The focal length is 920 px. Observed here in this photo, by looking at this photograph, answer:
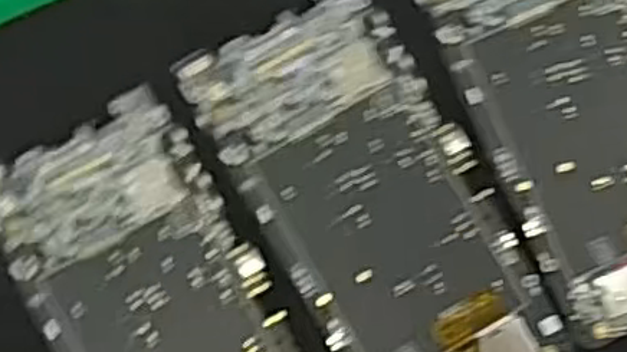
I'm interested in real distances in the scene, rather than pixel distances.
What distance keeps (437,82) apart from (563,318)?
93 millimetres

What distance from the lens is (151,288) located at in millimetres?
328

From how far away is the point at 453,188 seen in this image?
1.053ft

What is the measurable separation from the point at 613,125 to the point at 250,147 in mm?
127

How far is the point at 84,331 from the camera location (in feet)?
1.077

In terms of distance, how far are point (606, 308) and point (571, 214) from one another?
0.035 m

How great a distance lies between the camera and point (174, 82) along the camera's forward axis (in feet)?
1.096

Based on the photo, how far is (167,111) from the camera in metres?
0.333

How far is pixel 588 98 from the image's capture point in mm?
318

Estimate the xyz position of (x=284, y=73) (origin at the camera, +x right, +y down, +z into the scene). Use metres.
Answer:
(-0.010, -0.035, 0.330)

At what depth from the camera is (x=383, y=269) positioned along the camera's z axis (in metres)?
0.320

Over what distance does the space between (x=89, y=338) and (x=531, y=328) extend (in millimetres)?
152

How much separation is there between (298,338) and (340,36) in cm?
10.6

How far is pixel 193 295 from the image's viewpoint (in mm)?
327

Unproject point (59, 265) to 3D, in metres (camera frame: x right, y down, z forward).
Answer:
(-0.086, 0.031, 0.330)

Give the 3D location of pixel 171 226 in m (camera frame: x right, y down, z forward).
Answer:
(-0.048, 0.018, 0.328)

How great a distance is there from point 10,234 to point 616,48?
0.219 meters

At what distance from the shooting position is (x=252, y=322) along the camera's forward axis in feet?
1.060
